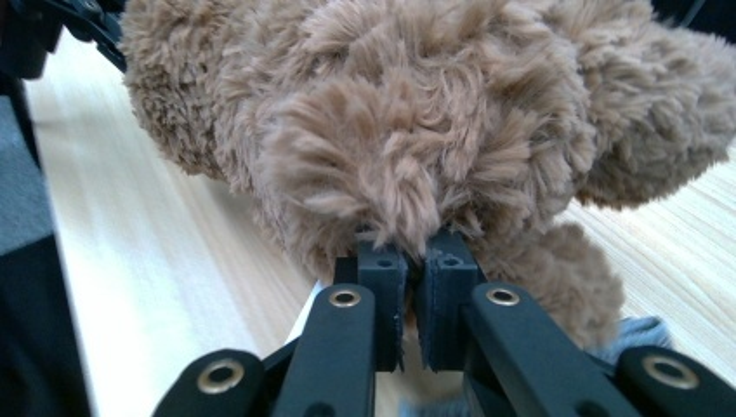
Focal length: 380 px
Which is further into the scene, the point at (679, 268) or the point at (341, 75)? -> the point at (679, 268)
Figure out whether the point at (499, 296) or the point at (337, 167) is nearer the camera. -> the point at (499, 296)
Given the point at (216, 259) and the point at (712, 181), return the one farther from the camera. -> the point at (712, 181)
